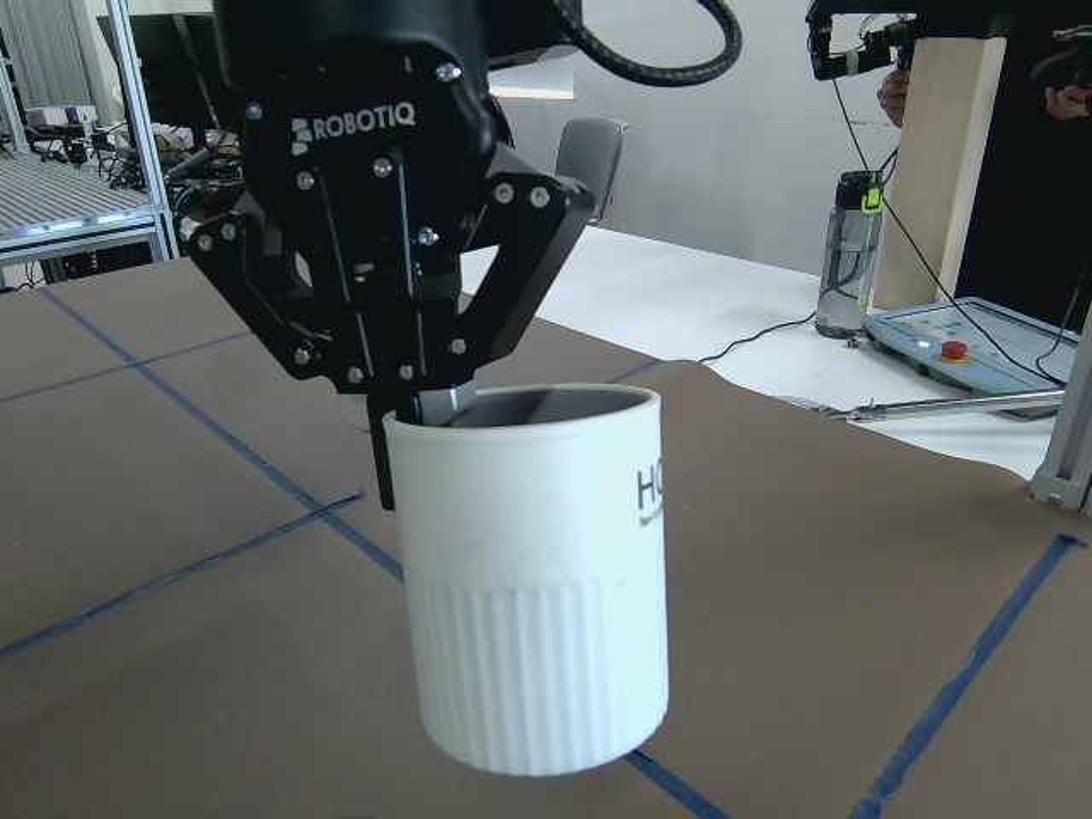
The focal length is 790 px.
<question>Please estimate the real-world length of the cup at (529, 502), taking its longest visible dimension. Use cm.</question>
<answer>12.9 cm</answer>
<question>gripper aperture needed for the cup at (529, 502)? Use cm.</question>
<answer>8.2 cm</answer>
<question>I'd like the distance from the camera to the cup at (529, 502). Use cm.</question>
<answer>22.8 cm</answer>
